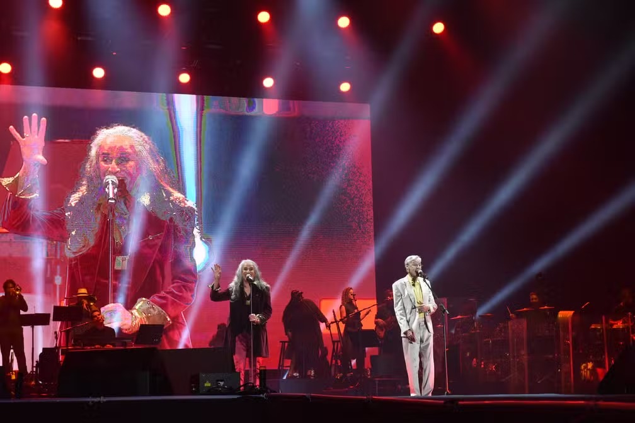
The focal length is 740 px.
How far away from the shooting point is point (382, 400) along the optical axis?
3266 millimetres

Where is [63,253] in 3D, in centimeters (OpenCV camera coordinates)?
(-380, 64, 1114)

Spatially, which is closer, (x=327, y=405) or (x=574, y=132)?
(x=327, y=405)

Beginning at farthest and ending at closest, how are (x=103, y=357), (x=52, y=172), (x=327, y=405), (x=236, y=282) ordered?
(x=52, y=172)
(x=236, y=282)
(x=103, y=357)
(x=327, y=405)

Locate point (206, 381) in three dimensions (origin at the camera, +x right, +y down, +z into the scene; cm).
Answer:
(-66, 101, 441)

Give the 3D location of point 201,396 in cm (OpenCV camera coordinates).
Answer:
(-57, 92, 367)

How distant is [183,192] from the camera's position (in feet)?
38.3

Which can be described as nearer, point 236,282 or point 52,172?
point 236,282

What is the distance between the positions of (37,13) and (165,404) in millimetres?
8560

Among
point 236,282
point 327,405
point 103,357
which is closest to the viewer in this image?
point 327,405

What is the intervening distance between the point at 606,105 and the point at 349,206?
13.8 ft

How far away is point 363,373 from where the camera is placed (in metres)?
11.2

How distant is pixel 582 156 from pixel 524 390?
3.83 m

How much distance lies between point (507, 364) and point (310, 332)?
293 centimetres

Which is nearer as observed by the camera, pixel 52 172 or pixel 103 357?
pixel 103 357

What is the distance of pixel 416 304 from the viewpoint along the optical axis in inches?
324

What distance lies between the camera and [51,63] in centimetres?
1130

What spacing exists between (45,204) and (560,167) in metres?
7.98

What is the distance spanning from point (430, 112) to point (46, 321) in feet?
22.8

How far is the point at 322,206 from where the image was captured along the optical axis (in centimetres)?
1208

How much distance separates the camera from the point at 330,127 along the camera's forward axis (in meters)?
12.3

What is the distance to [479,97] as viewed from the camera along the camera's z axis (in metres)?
12.2

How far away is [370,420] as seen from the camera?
10.9ft
